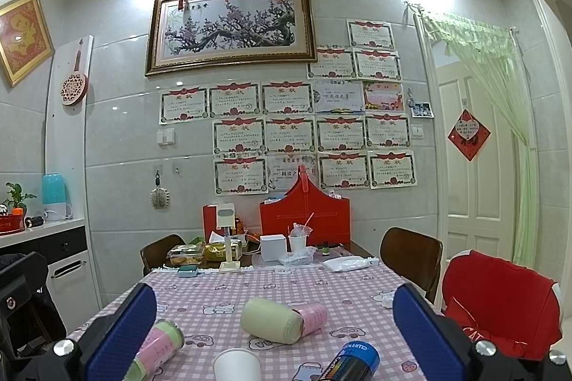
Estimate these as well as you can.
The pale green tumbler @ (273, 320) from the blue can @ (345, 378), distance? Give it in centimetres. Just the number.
21.6
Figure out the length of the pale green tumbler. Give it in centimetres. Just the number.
11.9
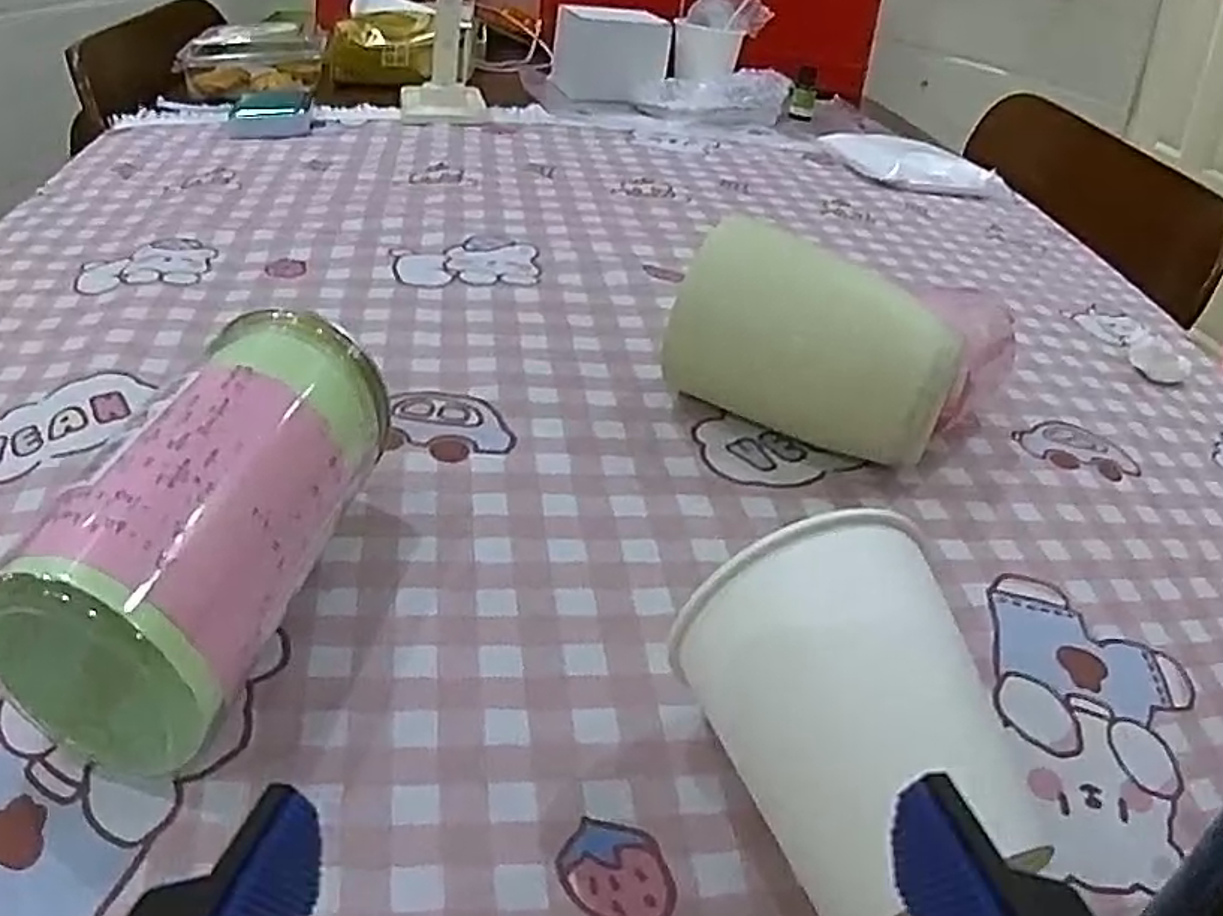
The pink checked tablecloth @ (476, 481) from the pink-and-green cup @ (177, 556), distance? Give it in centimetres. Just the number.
14.6
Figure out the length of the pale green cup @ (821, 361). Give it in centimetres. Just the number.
10.8
